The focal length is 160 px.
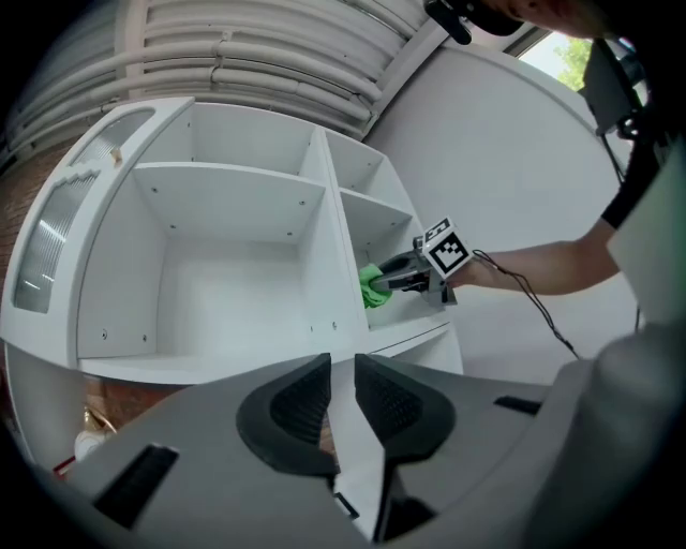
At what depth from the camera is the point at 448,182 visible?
0.660 metres

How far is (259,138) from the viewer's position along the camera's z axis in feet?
1.326

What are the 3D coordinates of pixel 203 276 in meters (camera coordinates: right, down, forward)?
(-0.363, 0.005, 0.345)

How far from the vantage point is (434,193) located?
2.399 ft

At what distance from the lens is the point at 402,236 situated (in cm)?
50.0

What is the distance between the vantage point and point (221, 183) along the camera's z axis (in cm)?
24.1

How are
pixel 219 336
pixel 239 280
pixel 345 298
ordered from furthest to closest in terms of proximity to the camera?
pixel 239 280 → pixel 219 336 → pixel 345 298

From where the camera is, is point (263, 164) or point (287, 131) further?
point (263, 164)

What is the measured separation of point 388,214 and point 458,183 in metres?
0.526

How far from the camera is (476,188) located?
549mm

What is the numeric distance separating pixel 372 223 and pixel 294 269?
0.274m

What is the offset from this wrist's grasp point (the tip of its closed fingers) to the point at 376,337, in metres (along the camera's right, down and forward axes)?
(0.046, 0.047, 0.136)

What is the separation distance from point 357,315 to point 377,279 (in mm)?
103

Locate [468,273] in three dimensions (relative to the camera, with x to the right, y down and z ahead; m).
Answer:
(0.227, -0.001, 0.248)

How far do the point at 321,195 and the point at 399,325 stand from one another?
1.021 ft

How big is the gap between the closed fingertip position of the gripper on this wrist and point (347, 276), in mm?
161

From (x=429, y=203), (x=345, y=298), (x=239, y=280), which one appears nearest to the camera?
(x=345, y=298)

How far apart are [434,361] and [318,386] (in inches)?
17.67

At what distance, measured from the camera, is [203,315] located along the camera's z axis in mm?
318

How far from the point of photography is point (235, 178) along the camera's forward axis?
0.242 meters

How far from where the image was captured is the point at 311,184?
30.3 cm

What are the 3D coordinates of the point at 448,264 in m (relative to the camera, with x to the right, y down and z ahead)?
(0.172, -0.016, 0.236)

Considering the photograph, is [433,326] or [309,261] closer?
[433,326]

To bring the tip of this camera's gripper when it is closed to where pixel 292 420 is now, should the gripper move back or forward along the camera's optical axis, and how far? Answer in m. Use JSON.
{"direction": "back", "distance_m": 0.047}

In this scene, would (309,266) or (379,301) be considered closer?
(379,301)

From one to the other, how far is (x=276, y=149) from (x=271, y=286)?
0.470m

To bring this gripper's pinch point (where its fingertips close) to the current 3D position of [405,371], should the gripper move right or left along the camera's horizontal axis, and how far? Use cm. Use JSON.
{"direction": "right", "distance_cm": 2.6}
